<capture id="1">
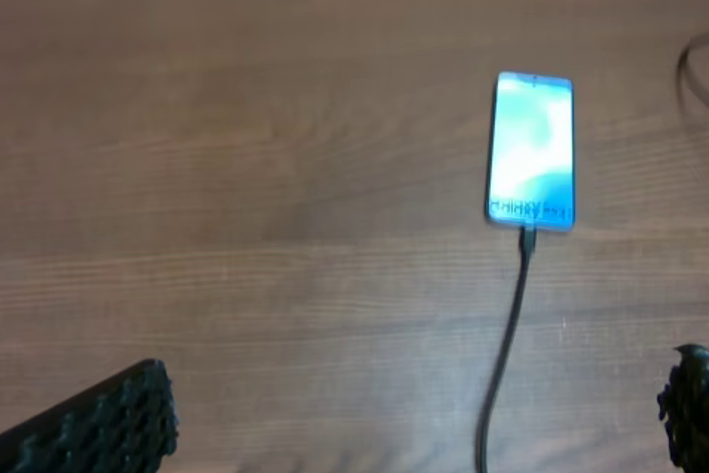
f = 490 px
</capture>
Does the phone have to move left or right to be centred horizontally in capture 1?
left

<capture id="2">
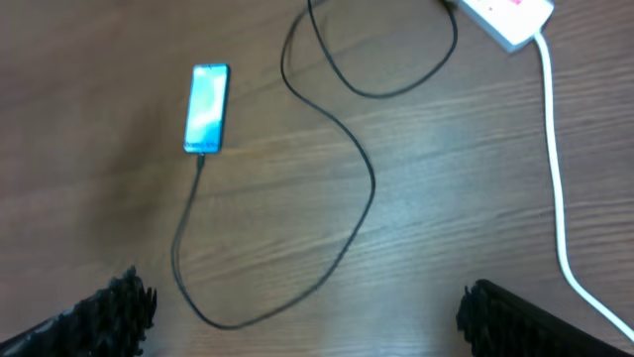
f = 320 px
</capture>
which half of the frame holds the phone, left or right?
left

